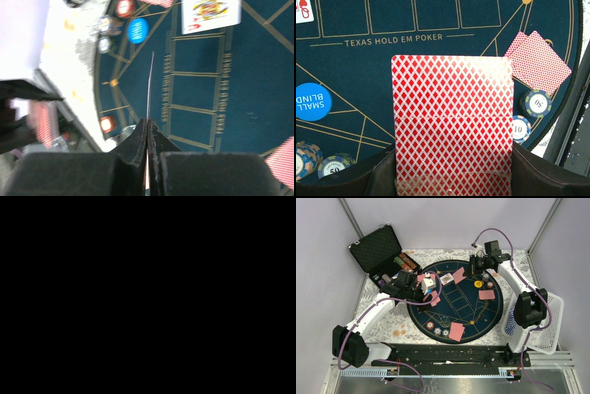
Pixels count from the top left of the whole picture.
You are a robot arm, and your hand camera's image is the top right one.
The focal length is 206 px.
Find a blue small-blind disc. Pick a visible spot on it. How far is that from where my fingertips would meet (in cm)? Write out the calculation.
Where the fingertips would meet: at (457, 138), depth ≈ 14.9 cm
Blue small-blind disc: at (311, 102), depth ≈ 26.5 cm
Forward = object depth - fingertip depth = 26.5 - 14.9 = 11.6 cm
Right of the fingertips ≈ -19.3 cm
Down from the fingertips ≈ -3.2 cm
Distance = √(forward² + right² + down²) = √(11.6² + (-19.3)² + (-3.2)²) = 22.7 cm
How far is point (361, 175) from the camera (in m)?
0.076
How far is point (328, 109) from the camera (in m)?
0.268
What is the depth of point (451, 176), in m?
0.108
